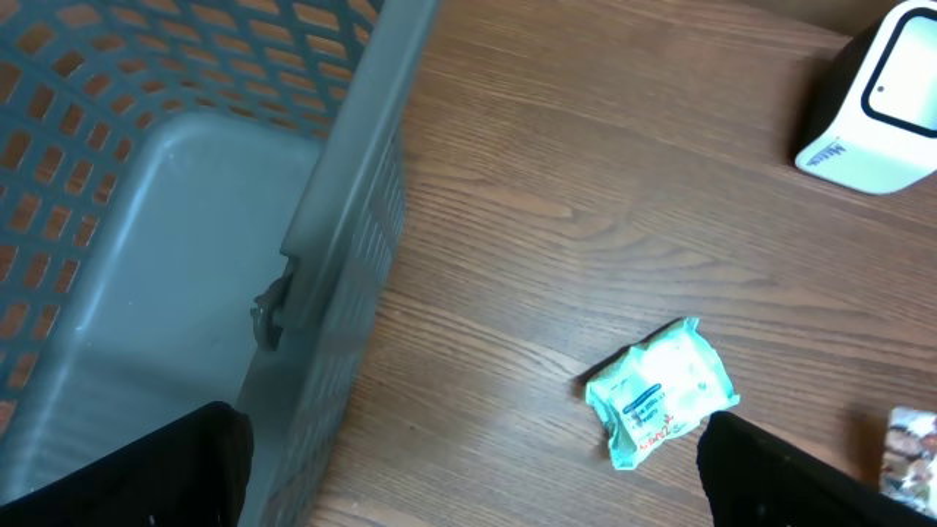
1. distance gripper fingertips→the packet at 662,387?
approximately 31.6 centimeters
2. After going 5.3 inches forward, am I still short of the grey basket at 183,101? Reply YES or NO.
YES
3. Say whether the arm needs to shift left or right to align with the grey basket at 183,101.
left
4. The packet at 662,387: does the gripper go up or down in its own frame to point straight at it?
down
